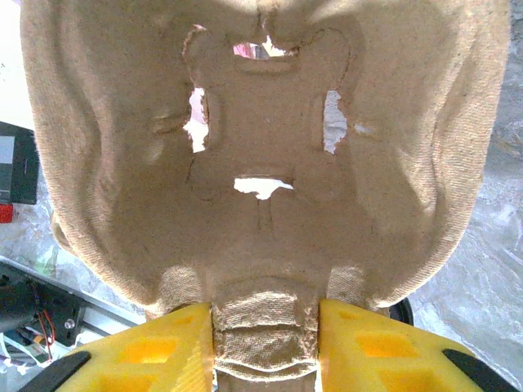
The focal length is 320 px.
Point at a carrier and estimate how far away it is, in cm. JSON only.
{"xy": [261, 155], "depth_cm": 10.6}
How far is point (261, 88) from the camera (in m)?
0.099
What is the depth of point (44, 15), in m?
0.066
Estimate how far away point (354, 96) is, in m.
0.094
